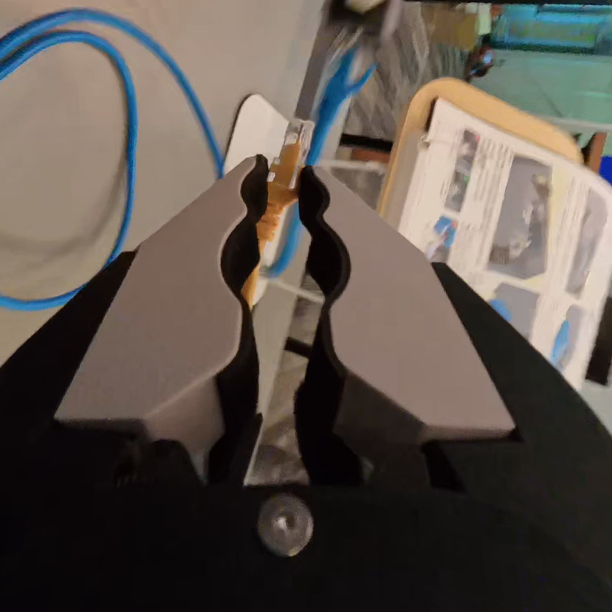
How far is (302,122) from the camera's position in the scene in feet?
0.449

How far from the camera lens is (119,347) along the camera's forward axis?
7.6cm

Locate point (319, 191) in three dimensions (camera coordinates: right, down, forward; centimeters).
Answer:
(0.3, -3.1, 11.4)

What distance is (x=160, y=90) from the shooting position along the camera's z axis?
31.5 centimetres

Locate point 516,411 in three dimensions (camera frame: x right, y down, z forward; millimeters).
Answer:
(30, 14, 72)

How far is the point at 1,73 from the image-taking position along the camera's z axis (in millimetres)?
209

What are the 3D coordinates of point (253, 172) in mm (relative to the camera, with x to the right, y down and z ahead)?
(-15, -37, 119)

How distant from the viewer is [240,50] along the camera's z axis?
38.5 centimetres

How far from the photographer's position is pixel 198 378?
7.2cm

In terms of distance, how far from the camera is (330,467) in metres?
0.320

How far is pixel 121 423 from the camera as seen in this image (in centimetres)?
6.7

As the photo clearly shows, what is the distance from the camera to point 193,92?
0.344 meters
